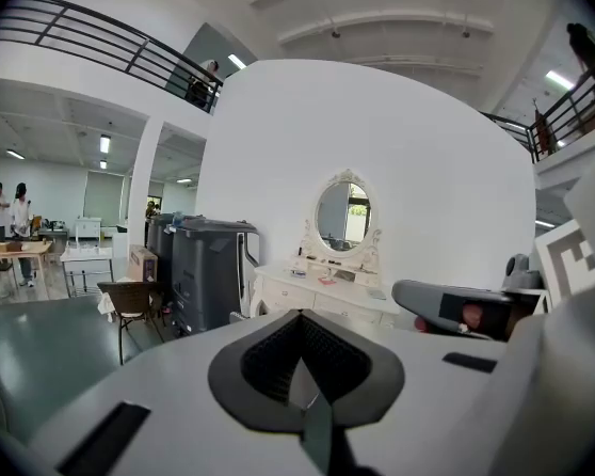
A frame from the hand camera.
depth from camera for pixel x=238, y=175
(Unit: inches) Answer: 70.5 inches
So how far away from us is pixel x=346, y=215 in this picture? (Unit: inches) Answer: 50.1 inches
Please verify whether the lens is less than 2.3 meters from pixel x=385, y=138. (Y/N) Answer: Y
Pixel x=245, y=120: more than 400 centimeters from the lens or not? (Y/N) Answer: N
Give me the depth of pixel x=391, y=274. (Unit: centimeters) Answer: 110.3 centimeters
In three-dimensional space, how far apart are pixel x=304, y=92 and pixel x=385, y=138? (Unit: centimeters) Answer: 105.0 centimeters
